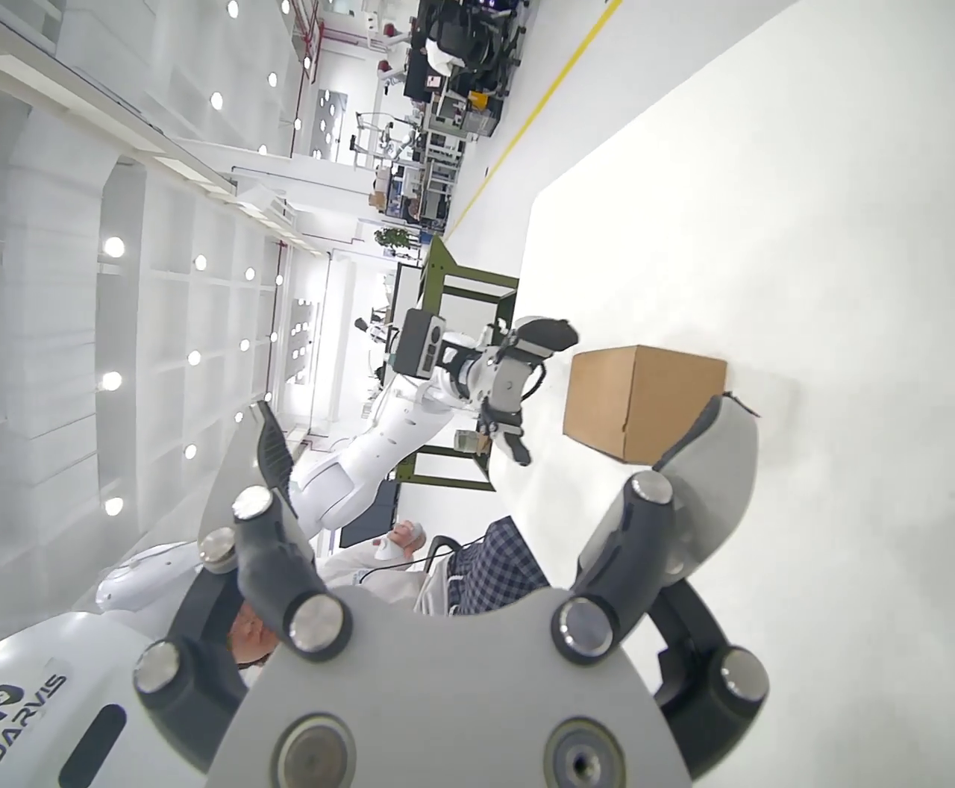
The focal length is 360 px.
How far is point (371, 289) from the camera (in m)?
5.87
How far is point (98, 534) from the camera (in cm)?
325.2
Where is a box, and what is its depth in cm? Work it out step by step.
Position in the image: (631, 401)
Opposite edges: (632, 463), (653, 348)
Span in pixels = √((653 - 632)² + (463 - 348)²) = 117 px
Physical span ≈ 8.5 cm
Depth = focal length × physical span / span in pixels = 360 × 8.5 / 117 = 26.2 cm
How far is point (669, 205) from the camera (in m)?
0.34
